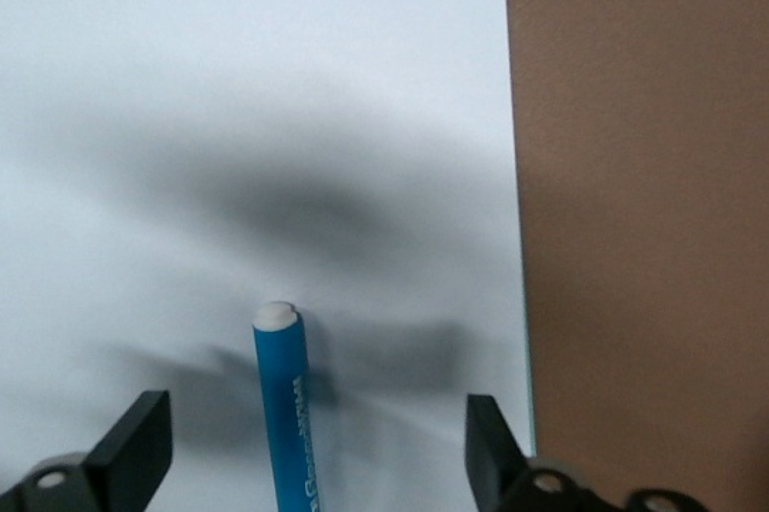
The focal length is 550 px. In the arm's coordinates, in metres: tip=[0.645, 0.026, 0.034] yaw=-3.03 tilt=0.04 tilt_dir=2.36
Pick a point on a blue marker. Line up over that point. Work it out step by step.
Blue marker: at (278, 324)
Where the gripper would land: (326, 362)
Gap right in the picture ≈ -0.015 m
Gap up in the picture ≈ 0.018 m
Picture right, in the arm's axes = (cos(yaw), sin(yaw)) = (cos(-3.03), sin(-3.03)) = (-0.994, -0.111)
Picture up, in the arm's axes = (-sin(yaw), cos(yaw)) = (0.111, -0.994)
Move = gap right * picture right + gap up * picture up = -0.015 * (-0.994, -0.111) + 0.018 * (0.111, -0.994) = (0.017, -0.016) m
New position = tip + move = (0.645, 0.026) + (0.017, -0.016) = (0.662, 0.010) m
Length of the move = sqrt(0.017^2 + (-0.016)^2) = 0.023 m
Lined up before the move (within 0.02 m)? 0.023 >= 0.02, so no
